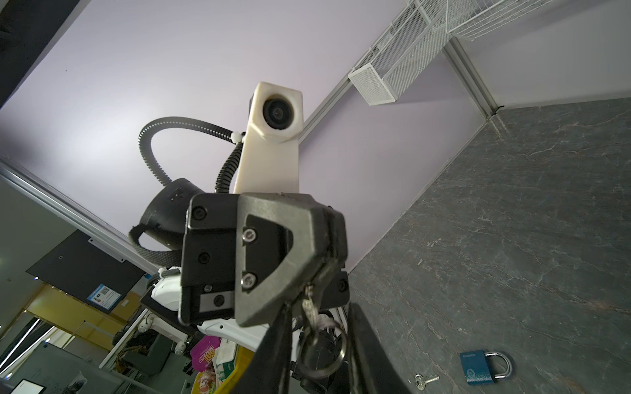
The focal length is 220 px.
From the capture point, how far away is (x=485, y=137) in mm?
631

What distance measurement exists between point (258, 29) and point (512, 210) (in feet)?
2.313

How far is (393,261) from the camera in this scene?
59.2 cm

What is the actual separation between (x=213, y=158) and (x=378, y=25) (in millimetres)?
575

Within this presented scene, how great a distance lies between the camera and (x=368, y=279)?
620 millimetres

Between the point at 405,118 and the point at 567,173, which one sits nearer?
the point at 567,173

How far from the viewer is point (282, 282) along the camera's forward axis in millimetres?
87

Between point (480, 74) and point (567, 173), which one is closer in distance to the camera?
point (567, 173)

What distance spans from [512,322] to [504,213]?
0.203m

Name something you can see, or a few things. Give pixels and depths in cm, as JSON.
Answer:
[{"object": "blue padlock", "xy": [485, 366], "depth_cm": 31.6}, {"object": "small silver key", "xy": [309, 307], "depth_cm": 8.4}]

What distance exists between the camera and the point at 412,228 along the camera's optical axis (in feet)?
2.027

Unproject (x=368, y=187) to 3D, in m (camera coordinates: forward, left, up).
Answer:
(0.692, -0.155, 0.006)

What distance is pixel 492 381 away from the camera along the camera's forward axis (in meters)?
0.306

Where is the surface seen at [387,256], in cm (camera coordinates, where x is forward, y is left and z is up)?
(62.2, -19.3, -17.6)

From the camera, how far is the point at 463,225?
503 millimetres

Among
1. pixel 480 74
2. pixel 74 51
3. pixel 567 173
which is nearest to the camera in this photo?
pixel 567 173

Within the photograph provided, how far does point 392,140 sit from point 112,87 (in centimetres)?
75.8

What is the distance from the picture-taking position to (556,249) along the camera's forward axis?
0.351 m
